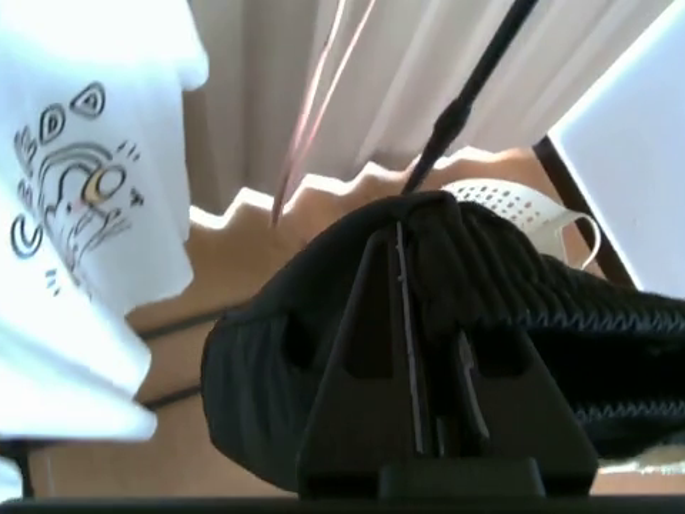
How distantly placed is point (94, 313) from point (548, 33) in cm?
113.4

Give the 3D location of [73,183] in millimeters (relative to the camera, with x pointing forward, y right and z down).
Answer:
(483, -264, -73)

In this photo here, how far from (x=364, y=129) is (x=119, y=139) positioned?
2.654 ft

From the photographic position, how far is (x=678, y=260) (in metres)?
1.301

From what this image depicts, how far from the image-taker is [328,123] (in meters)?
1.168

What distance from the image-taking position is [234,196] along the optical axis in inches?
51.57

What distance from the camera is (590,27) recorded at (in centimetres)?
113.3

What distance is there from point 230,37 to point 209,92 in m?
0.107

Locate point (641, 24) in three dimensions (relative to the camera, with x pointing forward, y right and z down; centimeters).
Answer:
(119.2, 80.8, -62.9)

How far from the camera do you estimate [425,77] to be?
1.108 meters

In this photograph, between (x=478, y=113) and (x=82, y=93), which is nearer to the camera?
(x=82, y=93)

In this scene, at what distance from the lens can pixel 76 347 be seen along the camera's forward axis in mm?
527

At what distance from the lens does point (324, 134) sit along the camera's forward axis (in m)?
1.205

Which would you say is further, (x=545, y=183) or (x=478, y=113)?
(x=545, y=183)

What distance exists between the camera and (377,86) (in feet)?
3.525

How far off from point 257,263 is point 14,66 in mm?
969

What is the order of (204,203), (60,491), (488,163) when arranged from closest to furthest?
(60,491), (204,203), (488,163)

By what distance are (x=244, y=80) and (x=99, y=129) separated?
0.552m

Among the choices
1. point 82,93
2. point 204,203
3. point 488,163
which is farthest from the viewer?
point 488,163

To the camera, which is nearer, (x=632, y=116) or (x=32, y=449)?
(x=32, y=449)

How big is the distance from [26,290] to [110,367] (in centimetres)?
27.0

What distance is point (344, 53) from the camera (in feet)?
3.213

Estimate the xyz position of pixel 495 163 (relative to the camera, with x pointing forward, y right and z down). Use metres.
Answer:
(1.648, 0.553, -0.338)
